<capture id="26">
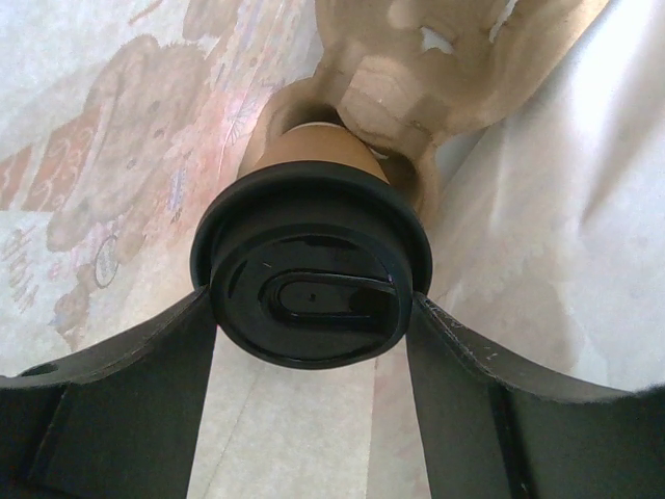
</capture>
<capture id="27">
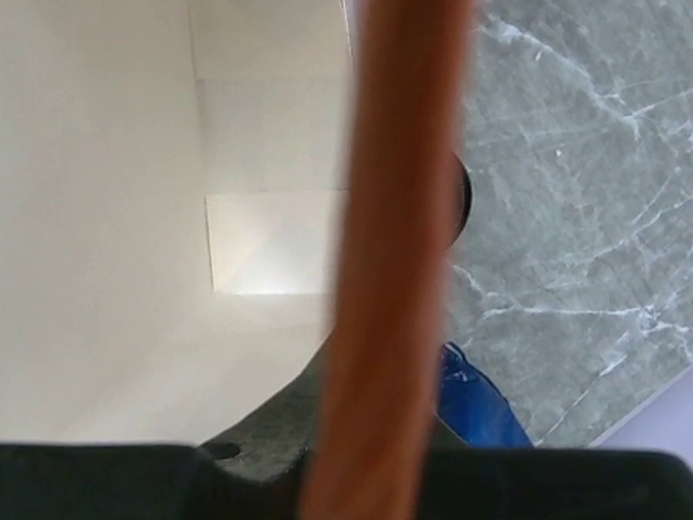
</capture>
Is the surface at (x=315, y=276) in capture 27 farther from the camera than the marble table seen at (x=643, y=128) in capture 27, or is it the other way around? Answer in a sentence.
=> The marble table seen at (x=643, y=128) in capture 27 is farther.
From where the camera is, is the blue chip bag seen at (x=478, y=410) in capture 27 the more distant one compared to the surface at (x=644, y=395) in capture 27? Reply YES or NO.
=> NO.
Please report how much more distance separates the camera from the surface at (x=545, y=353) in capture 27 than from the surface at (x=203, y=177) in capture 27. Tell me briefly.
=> Roughly 22.1cm farther from the camera.
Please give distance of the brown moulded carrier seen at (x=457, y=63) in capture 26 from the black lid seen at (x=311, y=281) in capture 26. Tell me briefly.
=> Around 14.1cm.
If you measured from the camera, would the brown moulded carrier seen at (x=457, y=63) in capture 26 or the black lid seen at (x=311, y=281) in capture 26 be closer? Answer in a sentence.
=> The black lid is in front.
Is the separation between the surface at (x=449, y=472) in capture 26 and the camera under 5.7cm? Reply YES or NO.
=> NO.
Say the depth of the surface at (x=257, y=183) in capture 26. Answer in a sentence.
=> Its depth is about 12.8cm.
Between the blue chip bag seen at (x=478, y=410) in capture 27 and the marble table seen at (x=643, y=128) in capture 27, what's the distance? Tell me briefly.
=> approx 27.4cm
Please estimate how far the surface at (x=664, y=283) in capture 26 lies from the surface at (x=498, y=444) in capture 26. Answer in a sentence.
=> It comes to 17.0cm.
